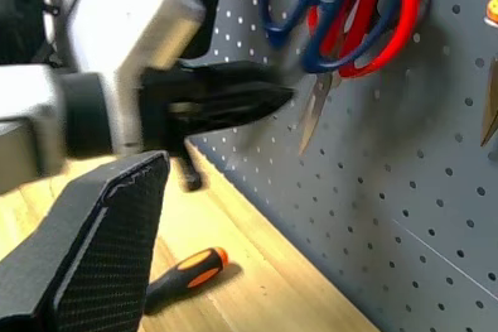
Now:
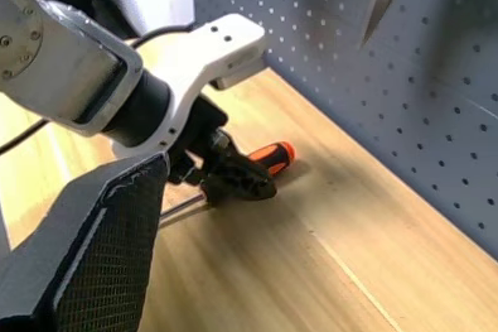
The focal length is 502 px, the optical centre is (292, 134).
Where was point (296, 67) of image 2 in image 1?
[237, 167]
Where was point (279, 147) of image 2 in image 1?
[212, 252]
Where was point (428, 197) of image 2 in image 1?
[354, 300]
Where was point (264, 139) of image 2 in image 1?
[198, 245]
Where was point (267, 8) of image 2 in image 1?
hidden
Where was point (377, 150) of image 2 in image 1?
[310, 251]
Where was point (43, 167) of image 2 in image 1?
out of view
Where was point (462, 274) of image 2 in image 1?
out of view
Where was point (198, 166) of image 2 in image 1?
hidden
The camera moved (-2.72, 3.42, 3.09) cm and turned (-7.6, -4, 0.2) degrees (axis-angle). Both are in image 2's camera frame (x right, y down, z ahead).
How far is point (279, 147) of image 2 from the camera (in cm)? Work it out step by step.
Match in image 1: (212, 252)
Lens distortion: small
With the camera's turn undone = (212, 252) rotated by (7.6, 4, -0.2) degrees = (249, 183)
Shift in y = 183 − 147 = 36 px
Pixels from centre = 183 − 134 = 49 px
Depth = (focal length × move down − pixels from centre × move ahead) ÷ shift = (502 × 3.42 − 49 × 3.09) ÷ 36 = (1716.84 − 151.41) ÷ 36 = 1565.43 ÷ 36 = 43.5 cm
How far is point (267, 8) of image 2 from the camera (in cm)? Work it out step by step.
Match in image 1: hidden, so can't triangulate
Estimated depth ≈ 57.5 cm
